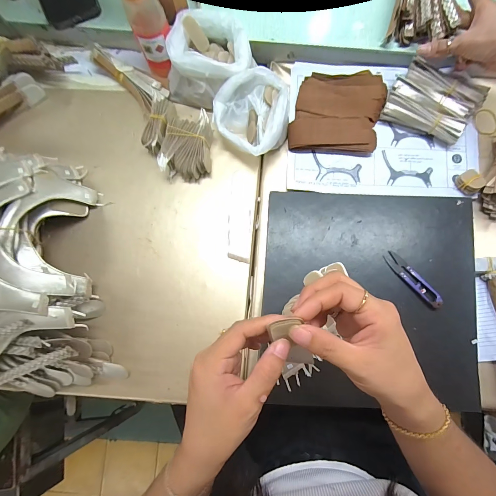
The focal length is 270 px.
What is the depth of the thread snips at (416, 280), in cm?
39.0
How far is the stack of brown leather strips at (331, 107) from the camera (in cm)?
42.7
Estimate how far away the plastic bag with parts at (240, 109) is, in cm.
40.9
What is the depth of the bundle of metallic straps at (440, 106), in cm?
42.8
